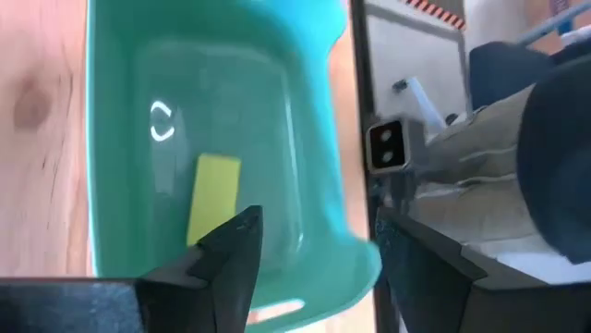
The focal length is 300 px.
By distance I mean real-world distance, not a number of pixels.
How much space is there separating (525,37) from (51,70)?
1.49m

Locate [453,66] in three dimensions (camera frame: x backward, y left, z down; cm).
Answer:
(-181.7, -95.7, -63.1)

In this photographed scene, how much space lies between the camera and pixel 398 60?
5.230ft

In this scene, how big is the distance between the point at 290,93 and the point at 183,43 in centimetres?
9.1

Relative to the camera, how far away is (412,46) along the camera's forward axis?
166.7cm

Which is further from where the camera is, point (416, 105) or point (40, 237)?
point (416, 105)

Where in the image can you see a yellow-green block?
(212, 198)

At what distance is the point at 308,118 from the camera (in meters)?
0.24

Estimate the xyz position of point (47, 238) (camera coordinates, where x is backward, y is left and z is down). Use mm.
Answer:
(-174, 147, 40)

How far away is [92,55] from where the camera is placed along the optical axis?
127mm

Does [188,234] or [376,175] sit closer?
[188,234]

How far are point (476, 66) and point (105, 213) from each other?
1.20 m

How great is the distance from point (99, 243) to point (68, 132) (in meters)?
0.11

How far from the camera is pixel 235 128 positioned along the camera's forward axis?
23.4 cm

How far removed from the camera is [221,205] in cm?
20.4

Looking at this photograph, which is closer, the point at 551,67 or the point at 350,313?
the point at 350,313

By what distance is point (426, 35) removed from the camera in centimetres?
174.3

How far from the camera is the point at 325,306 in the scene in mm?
156
